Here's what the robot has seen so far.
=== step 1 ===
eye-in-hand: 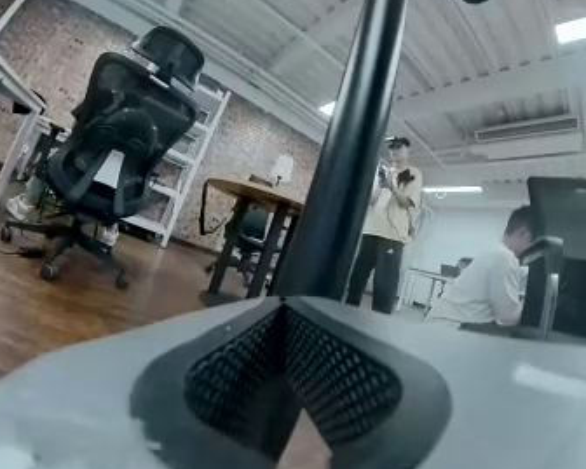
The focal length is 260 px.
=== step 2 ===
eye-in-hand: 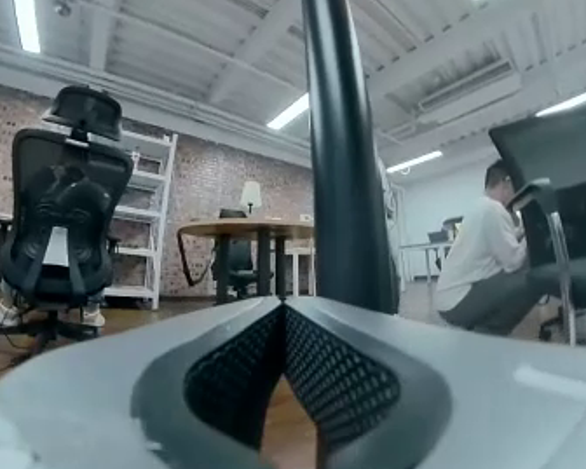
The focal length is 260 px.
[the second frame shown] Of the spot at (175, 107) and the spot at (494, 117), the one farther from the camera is the spot at (494, 117).
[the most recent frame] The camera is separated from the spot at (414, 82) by 3.19 m.
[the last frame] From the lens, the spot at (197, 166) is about 3.57 m away.
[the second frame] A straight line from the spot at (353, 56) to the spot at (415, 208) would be 6.11 m long.
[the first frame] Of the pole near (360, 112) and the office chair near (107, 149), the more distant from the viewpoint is the office chair.
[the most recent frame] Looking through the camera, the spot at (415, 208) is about 5.67 m away.
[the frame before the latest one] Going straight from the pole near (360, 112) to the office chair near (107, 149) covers 1.07 m.
